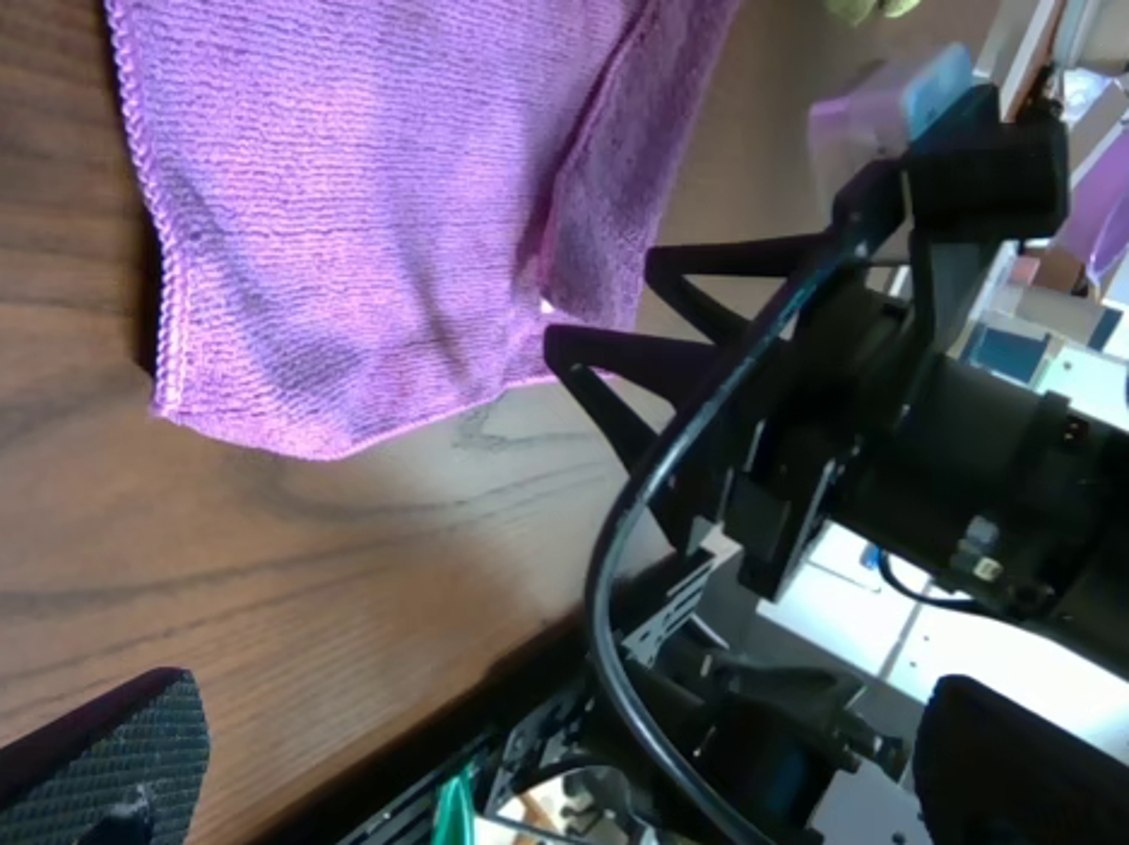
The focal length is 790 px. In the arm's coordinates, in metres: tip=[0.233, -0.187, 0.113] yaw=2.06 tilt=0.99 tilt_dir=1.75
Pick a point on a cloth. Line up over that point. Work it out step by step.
Cloth: at (405, 152)
Where the gripper would land: (7, 358)
Gap right in the image ≈ 0.106 m
Gap up in the image ≈ 0.008 m
Image right, in the arm's axes = (cos(yaw), sin(yaw)) = (cos(2.06), sin(2.06)) = (-0.470, 0.883)
Image up, in the arm's axes = (-sin(yaw), cos(yaw)) = (-0.883, -0.470)
Move = gap right · image right + gap up · image up = 0.106 · (-0.470, 0.883) + 0.008 · (-0.883, -0.470) = (-0.057, 0.090) m
Target = tip + move = (0.233, -0.187) + (-0.057, 0.090) = (0.176, -0.097) m
Length of the move = √((-0.057)² + 0.090²) = 0.107 m
Lined up before moving (within 0.02 m)? 0.107 ≥ 0.02, so no
